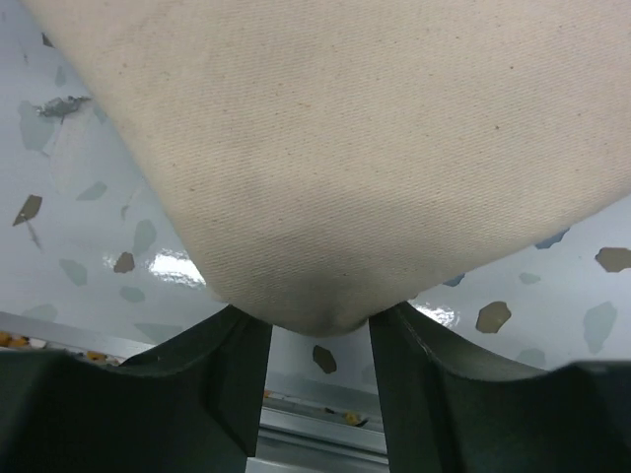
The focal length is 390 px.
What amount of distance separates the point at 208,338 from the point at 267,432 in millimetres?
114

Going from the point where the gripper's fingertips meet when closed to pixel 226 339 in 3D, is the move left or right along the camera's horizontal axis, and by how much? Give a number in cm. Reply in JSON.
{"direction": "left", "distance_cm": 2.1}

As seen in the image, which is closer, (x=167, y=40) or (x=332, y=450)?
(x=167, y=40)

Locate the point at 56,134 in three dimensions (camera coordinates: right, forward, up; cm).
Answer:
(-12.0, 17.3, 4.9)

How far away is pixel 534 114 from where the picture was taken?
107 millimetres

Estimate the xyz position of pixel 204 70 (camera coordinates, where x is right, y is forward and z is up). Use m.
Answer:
(-0.032, 0.104, 0.047)

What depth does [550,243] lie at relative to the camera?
0.533 feet

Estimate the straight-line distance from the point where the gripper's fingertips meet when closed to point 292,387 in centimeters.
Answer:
5.8

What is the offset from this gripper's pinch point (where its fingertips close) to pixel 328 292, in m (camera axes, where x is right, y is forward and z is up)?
(0.003, -0.037, 0.004)

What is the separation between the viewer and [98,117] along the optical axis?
0.171 meters

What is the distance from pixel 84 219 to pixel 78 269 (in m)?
0.023

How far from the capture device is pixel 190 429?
0.062 meters

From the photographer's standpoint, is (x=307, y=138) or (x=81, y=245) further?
(x=81, y=245)

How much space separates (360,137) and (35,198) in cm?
15.9

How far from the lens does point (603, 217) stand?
0.526 feet

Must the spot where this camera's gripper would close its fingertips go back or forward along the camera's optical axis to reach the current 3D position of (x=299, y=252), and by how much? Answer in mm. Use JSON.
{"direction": "back", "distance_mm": 44}

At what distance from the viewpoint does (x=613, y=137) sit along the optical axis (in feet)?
0.356

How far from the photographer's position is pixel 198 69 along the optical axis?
0.105 meters

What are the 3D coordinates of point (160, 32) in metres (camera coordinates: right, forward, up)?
(-0.044, 0.104, 0.057)

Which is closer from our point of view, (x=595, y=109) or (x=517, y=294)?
(x=595, y=109)

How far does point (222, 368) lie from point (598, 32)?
13.2 centimetres

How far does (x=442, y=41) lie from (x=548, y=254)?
10.4cm

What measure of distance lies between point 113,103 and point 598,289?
0.193m

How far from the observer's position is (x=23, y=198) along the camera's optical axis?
17.6cm

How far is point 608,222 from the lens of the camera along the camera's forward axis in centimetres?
16.0
